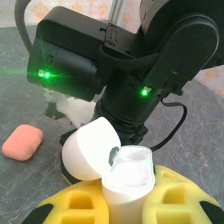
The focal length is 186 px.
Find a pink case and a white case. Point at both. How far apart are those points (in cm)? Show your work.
Pink case: at (22, 141), depth: about 28.2 cm
White case: at (129, 180), depth: about 7.2 cm
Gap across the image: about 15.9 cm
Depth gap = 28.2 - 7.2 = 21.0 cm
Straight-line distance = sqrt(gap across the image^2 + depth gap^2) = sqrt(15.9^2 + 21.0^2) = 26.3 cm
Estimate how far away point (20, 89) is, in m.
0.378
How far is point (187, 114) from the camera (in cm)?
50.6
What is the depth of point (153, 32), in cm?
12.5
